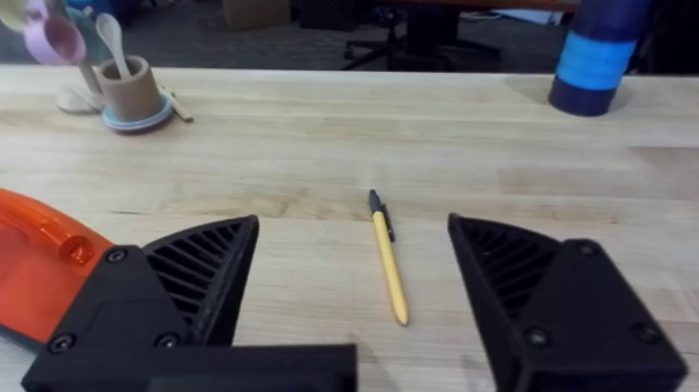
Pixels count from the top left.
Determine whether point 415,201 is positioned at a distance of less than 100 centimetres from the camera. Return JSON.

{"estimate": true}

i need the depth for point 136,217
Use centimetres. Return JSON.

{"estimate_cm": 40.9}

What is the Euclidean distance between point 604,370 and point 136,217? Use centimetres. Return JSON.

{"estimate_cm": 40.5}

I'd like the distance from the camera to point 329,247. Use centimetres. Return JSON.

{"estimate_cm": 37.8}

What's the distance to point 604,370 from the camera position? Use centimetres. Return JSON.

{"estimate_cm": 9.9}

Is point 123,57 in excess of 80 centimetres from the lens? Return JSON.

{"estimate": false}

